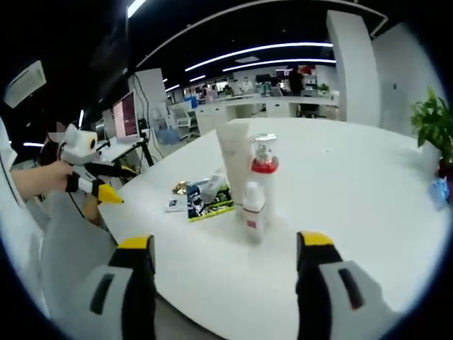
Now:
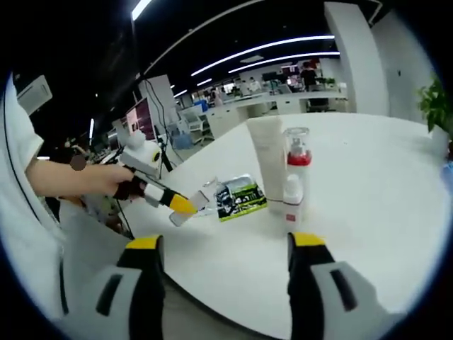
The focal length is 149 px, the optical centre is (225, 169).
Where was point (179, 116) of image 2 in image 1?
[168, 111]
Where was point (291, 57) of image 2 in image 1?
[287, 60]
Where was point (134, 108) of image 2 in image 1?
[120, 101]
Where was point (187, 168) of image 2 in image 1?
[164, 165]
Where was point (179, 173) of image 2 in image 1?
[158, 169]
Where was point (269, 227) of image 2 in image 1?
[234, 230]
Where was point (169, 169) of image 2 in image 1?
[150, 164]
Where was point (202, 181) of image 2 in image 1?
[177, 180]
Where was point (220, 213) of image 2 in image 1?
[190, 213]
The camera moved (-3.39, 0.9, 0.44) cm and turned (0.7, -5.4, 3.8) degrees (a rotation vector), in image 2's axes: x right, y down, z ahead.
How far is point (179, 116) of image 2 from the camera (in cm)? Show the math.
In image 1: (168, 111)
Lens distortion: too large to triangulate
Depth by eye: about 368.8 cm
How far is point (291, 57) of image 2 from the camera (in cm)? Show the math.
In image 1: (287, 60)
Lens distortion: too large to triangulate
Depth by eye: about 395.0 cm
